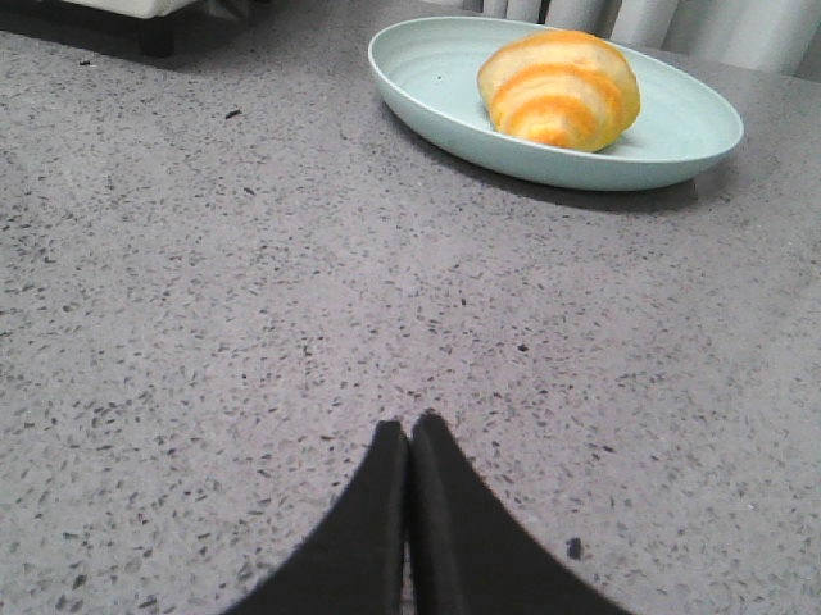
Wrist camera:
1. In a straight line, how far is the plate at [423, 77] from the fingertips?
Approx. 30.5 cm.
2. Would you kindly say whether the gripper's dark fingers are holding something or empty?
Empty
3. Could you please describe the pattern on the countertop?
The countertop is greyish with dark speckles scattered all over it.
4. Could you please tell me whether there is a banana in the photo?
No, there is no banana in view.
